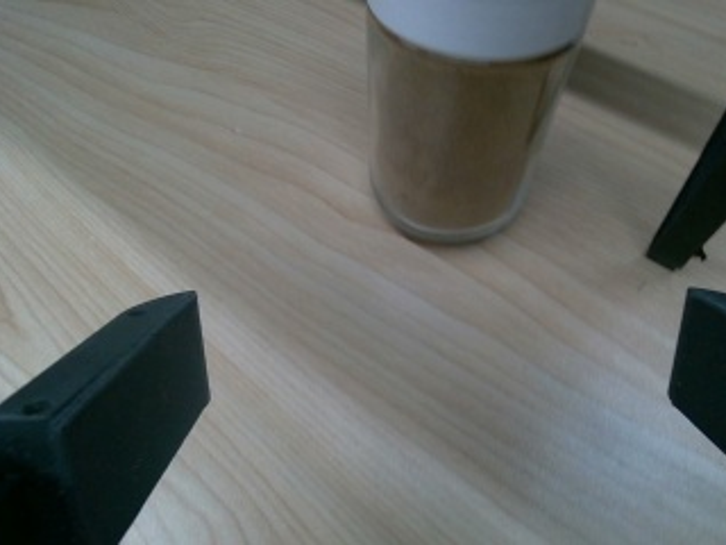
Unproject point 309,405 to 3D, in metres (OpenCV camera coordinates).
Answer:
(-0.017, 0.042, 0.158)

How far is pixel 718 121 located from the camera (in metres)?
0.23

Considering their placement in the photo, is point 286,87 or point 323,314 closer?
point 323,314

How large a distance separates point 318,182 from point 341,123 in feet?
0.12

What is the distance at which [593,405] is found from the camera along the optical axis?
15.7 centimetres

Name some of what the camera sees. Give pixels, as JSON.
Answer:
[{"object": "jar", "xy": [461, 137]}]

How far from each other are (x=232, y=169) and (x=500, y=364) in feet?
0.44

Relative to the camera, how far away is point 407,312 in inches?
6.92

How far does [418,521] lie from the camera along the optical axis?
0.14 m

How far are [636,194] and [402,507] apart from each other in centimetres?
16.0

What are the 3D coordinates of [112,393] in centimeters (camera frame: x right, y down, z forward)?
(-3.2, 1.6, 6.6)

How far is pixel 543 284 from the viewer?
0.18 metres

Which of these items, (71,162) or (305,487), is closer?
(305,487)

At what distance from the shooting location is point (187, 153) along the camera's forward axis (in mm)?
217

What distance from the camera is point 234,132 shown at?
0.22 m

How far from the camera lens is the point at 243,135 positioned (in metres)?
0.22

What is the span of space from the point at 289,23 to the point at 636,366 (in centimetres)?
23.9

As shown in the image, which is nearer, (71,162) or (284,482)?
(284,482)
